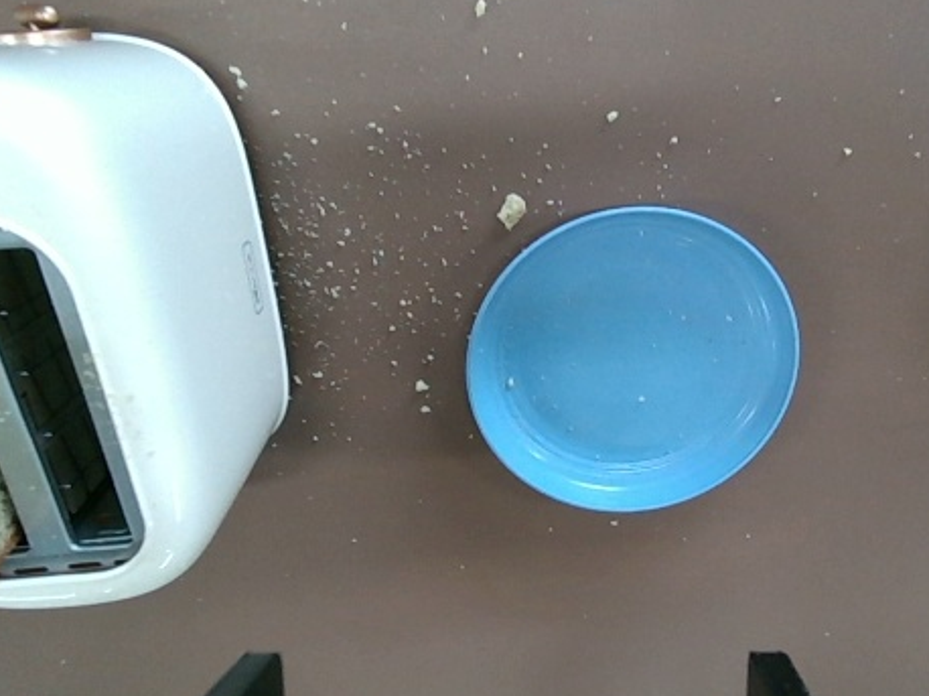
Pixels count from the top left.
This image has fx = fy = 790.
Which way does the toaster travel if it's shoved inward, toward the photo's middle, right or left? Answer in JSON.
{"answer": "right"}
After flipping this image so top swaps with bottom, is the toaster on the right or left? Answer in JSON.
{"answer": "left"}
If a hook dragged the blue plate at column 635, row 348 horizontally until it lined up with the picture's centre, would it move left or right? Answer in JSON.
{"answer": "left"}
